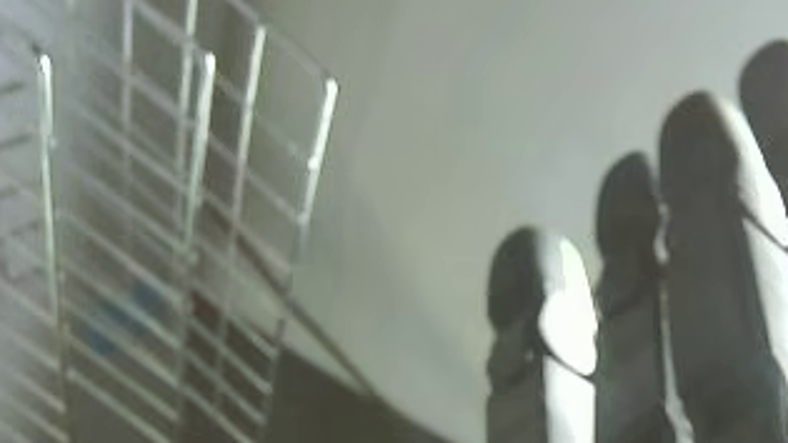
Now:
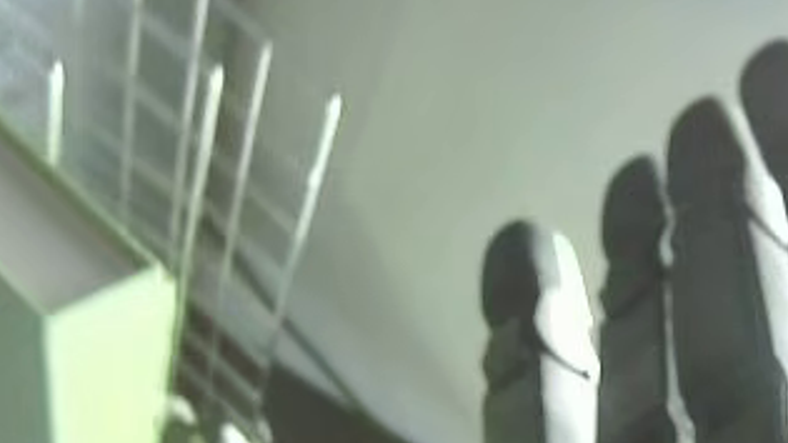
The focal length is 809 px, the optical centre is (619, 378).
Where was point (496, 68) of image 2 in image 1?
[498, 44]
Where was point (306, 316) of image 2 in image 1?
[315, 302]
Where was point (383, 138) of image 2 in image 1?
[386, 120]
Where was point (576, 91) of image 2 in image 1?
[581, 66]
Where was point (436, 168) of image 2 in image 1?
[440, 149]
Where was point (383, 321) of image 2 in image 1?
[392, 306]
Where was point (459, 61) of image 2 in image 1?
[460, 38]
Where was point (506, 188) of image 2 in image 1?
[512, 168]
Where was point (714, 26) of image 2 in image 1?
out of view
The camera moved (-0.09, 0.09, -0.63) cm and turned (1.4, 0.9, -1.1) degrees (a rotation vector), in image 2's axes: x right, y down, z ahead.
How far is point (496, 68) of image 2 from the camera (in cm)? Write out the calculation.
Match in image 1: (498, 44)
Lens distortion: small
Corrected for the turn = (498, 44) rotated by (-1.4, -0.9, 1.1) degrees = (492, 64)
Parallax in x = 492 - 496 = -4 px, too small to triangulate
Estimated depth ≈ 38.7 cm
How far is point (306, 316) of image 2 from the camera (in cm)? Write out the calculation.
Match in image 1: (315, 302)
Lens distortion: small
Corrected for the turn = (315, 302) rotated by (-1.4, -0.9, 1.1) degrees = (302, 316)
Parallax in x = 302 - 306 = -4 px, too small to triangulate
Estimated depth ≈ 51.2 cm
